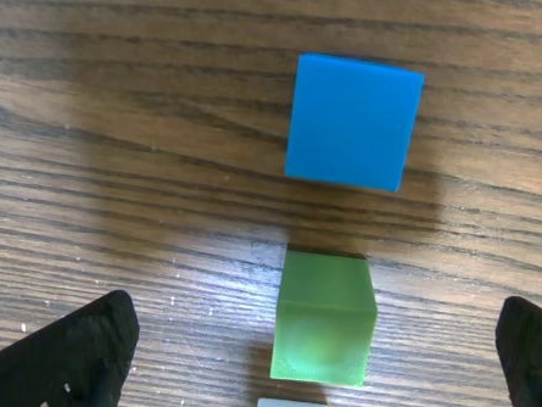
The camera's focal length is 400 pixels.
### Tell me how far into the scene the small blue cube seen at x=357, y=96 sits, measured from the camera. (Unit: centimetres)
around 8.6cm

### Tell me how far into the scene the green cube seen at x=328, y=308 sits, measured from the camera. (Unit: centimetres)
around 10.2cm

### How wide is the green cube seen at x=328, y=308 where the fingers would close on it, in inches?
around 1.0in

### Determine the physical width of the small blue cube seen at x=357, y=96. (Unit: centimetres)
around 2.6cm

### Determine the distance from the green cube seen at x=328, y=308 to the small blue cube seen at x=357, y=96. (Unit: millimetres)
around 53mm

